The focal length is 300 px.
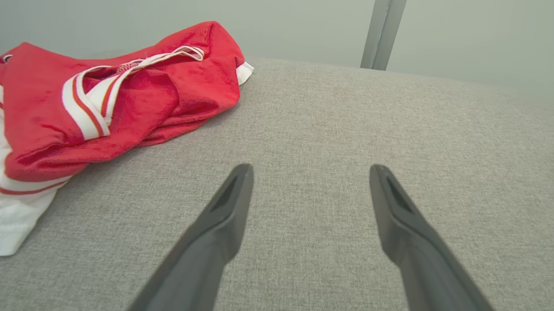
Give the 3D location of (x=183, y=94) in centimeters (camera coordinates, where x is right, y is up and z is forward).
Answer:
(-8.0, 5.2, 26.0)

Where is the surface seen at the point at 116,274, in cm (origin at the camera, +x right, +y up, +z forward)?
(-9.4, -7.0, 17.7)

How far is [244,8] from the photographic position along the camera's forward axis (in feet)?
2.312

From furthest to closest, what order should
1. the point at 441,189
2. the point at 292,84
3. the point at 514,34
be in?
the point at 514,34 → the point at 292,84 → the point at 441,189

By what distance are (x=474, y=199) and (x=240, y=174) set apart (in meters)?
0.216

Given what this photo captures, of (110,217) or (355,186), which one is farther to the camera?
(355,186)

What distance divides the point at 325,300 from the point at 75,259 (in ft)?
0.500

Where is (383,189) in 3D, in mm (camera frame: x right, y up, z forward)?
(33, -11, 89)

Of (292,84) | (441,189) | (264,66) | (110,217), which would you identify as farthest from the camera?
(264,66)

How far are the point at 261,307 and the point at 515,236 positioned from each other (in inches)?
7.53

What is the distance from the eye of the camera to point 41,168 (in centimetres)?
18.5

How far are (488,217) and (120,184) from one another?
283 millimetres

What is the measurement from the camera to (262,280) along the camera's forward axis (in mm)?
177

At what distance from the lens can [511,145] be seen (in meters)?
0.286

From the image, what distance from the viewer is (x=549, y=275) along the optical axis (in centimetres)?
18.0

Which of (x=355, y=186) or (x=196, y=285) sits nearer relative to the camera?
(x=196, y=285)

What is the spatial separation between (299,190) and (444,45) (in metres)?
0.710

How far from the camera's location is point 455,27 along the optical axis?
0.686 metres

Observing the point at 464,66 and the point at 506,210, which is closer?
the point at 506,210

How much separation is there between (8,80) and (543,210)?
43.6 centimetres

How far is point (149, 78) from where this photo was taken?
0.268 m

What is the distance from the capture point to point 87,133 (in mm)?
218

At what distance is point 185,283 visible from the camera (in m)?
0.067
